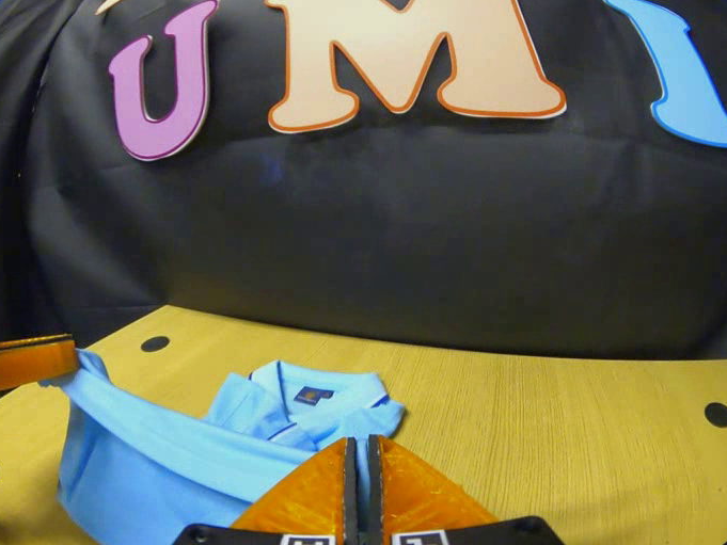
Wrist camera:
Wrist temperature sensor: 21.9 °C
- Which one's nearer, point 261,71 or the wooden table at 586,430?
= wooden table at 586,430
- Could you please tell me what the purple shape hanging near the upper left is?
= It is a cut-out letter U.
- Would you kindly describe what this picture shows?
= A gripper with orange fingers is over a light blue collared shirt on a wooden table, with another orange gripper part holding up the fabric at the left and colourful letters on a black backdrop behind.
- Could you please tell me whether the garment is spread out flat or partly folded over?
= Partly folded over
- Can you tell how far point 443,313 is from the camera, in cm?
= 44.1
- Say the depth of the collar at 309,393. Measure in cm.
= 39.2
- Does the camera see point 477,498 at a greater distance than point 291,415? (Y/N)
= N
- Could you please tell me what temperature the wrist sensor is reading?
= The wrist sensor is reading 21.9 °C.
